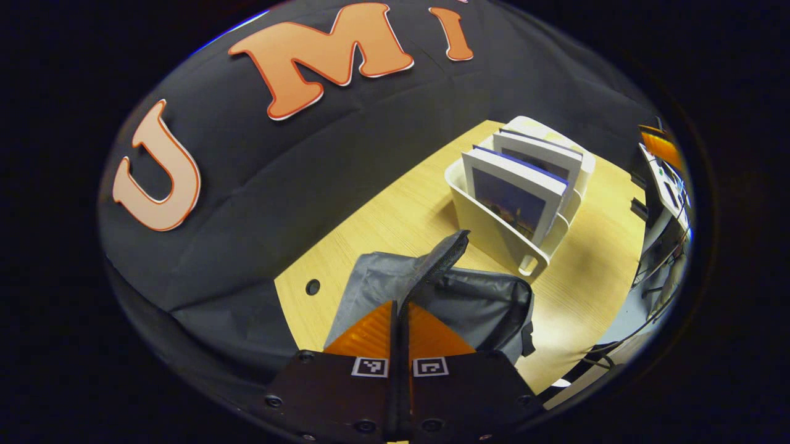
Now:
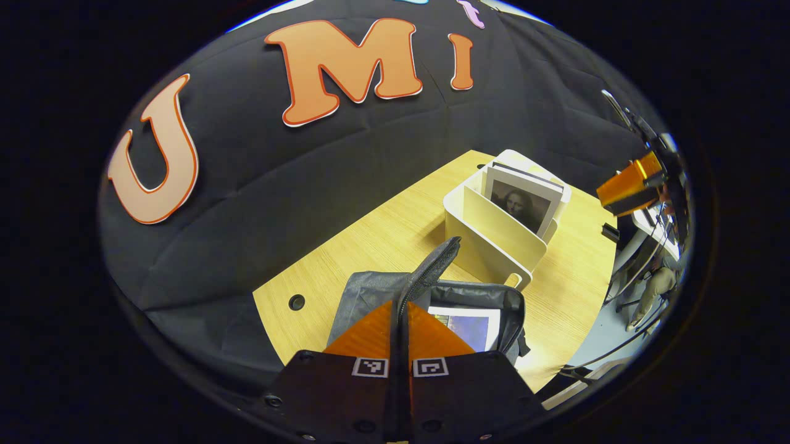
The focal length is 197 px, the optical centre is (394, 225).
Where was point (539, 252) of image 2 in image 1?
[560, 231]
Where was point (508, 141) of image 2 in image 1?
[524, 108]
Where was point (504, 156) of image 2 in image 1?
[515, 123]
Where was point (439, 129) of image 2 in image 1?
[444, 101]
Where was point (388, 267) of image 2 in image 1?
[399, 247]
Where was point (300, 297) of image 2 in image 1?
[316, 282]
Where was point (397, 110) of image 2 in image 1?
[390, 87]
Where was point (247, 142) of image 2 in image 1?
[240, 142]
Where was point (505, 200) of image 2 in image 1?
hidden
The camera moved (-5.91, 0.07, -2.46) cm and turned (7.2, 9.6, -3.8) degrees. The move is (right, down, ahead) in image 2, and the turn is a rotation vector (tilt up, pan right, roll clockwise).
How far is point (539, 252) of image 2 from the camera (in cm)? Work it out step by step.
Match in image 1: (560, 231)
Lens distortion: too large to triangulate
Depth by eye: about 32.6 cm
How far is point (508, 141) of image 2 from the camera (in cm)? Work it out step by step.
Match in image 1: (524, 108)
Lens distortion: too large to triangulate
Depth by eye: about 76.4 cm
